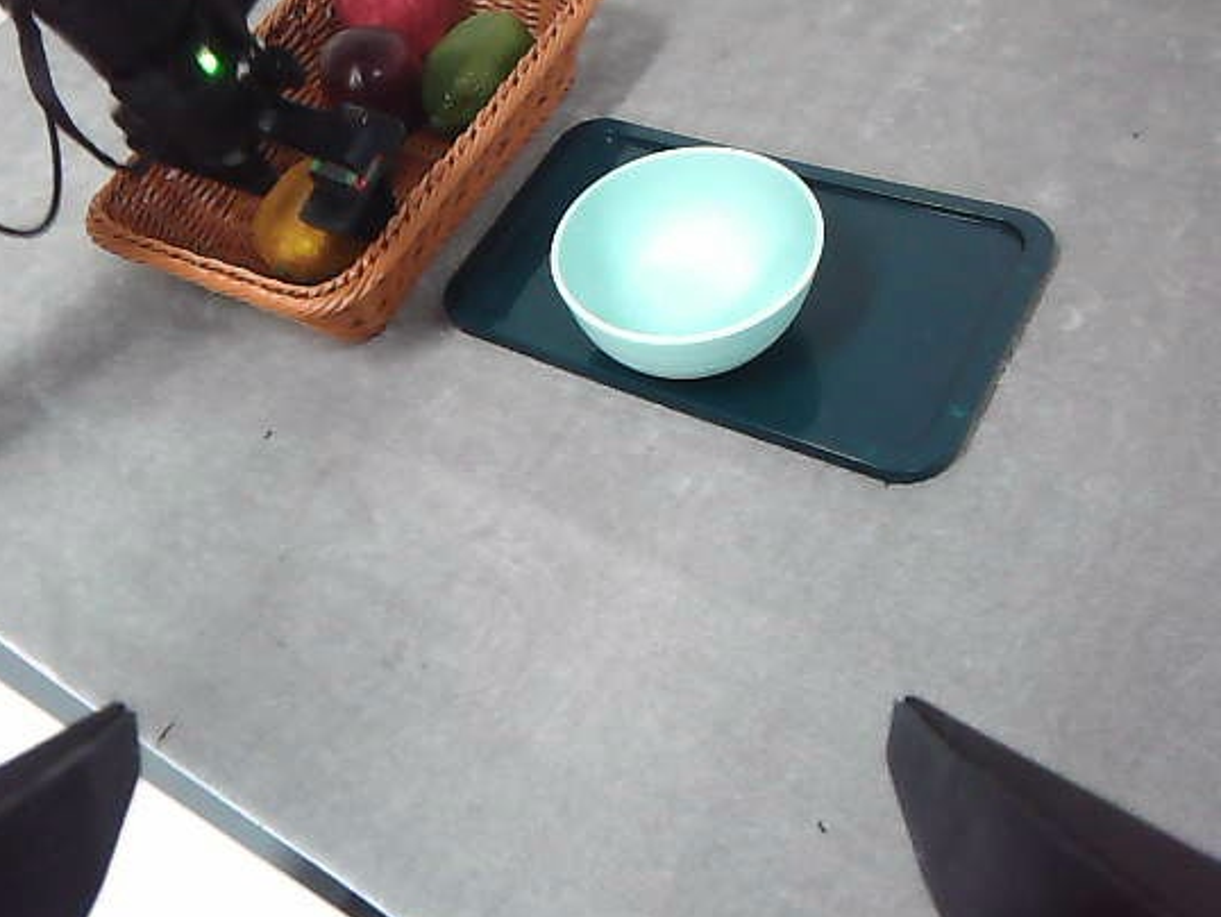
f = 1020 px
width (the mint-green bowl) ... 11.6 cm
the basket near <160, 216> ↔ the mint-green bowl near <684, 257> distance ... 29.3 cm
